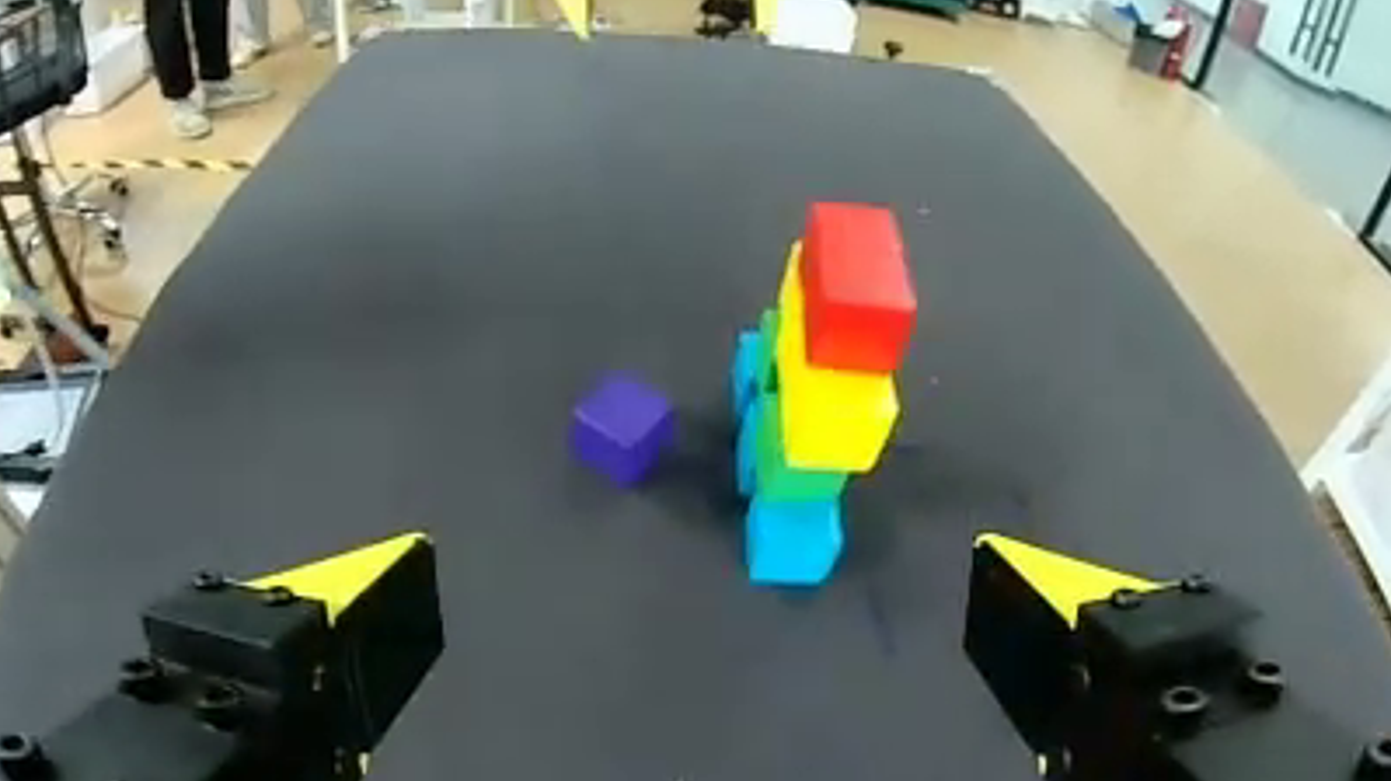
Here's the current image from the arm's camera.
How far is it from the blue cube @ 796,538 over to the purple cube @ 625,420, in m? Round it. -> Around 0.08m.
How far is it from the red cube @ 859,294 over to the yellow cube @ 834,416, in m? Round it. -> Around 0.04m.
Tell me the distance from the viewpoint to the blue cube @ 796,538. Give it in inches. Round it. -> Around 10in.
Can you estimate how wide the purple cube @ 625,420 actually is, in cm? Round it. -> Around 4cm.
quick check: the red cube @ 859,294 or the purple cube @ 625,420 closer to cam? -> The red cube.
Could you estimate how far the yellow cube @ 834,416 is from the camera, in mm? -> Around 234mm.
